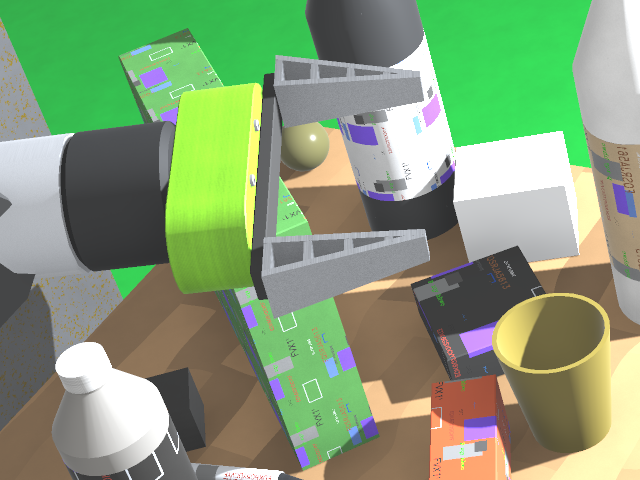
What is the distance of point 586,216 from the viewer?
117.4 centimetres

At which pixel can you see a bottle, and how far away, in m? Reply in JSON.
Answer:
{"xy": [114, 422], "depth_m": 0.947}

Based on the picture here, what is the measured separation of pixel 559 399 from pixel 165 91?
34.3cm

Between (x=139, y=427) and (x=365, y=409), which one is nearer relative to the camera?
(x=139, y=427)

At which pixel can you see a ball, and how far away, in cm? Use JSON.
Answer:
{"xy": [304, 146], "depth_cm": 128.2}

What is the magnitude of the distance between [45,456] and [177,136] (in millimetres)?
491

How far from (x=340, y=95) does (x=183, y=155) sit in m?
0.082

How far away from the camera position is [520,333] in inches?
39.49

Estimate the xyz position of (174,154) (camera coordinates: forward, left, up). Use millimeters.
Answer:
(681, 61, 36)

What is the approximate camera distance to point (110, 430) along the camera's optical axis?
3.105 feet

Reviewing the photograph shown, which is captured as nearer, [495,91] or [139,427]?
[139,427]

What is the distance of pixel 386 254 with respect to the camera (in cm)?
64.4

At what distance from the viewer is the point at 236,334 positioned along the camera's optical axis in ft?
3.808

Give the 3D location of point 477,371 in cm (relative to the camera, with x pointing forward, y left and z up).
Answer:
(106.1, -10.2, -8.5)

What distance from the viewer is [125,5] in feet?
10.306

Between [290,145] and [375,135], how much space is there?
5.99 inches

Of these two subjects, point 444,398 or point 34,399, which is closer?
point 444,398

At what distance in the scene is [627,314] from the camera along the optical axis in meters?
1.078

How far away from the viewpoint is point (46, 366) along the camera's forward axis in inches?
65.28
